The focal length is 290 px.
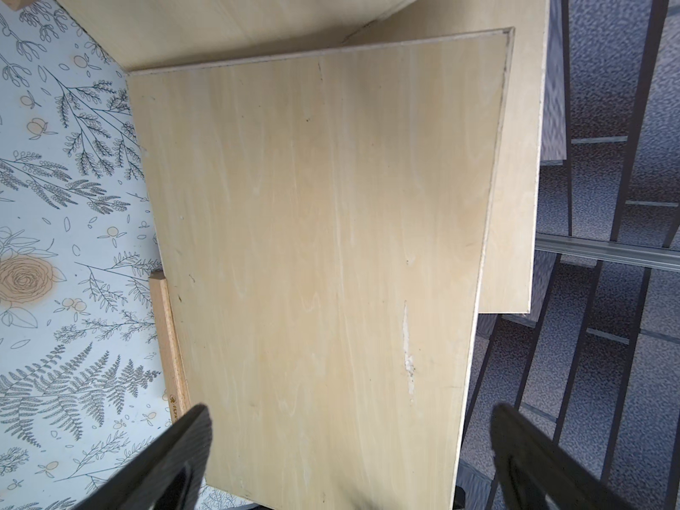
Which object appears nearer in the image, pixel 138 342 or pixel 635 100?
pixel 138 342

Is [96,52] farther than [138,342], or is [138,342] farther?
[138,342]

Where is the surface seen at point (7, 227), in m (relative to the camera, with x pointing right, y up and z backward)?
(-0.290, 0.023, -0.258)

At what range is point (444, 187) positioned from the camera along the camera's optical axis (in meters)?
0.198

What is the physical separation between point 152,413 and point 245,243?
270 mm

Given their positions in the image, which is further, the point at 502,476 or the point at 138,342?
the point at 138,342

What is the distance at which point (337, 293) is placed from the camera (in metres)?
0.245

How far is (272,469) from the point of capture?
0.327m

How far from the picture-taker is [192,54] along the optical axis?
0.230 meters

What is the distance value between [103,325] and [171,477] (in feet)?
1.048

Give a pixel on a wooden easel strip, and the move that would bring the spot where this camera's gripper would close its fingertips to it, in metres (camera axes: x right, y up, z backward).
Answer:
(171, 344), offset (-0.188, -0.042, -0.227)

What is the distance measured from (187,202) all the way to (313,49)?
16.8cm

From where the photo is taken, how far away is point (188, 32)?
0.217 meters

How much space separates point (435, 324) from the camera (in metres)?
0.223

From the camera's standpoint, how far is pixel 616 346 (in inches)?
23.86

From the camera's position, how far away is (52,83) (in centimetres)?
26.1

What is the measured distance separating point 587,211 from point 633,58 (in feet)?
1.138

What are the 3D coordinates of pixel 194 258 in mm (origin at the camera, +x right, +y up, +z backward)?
(-143, -3, -288)
